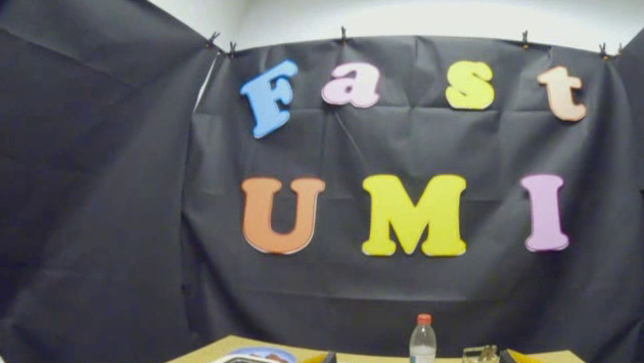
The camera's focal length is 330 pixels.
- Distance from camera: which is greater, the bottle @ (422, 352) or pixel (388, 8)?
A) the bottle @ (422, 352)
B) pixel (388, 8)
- B
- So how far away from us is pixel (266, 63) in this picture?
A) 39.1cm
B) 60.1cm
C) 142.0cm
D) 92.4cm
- C
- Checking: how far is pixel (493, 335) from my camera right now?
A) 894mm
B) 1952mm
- A
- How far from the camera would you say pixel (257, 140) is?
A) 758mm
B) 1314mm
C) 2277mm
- B
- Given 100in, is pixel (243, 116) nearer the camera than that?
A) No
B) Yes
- B
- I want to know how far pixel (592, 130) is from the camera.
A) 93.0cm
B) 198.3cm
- A
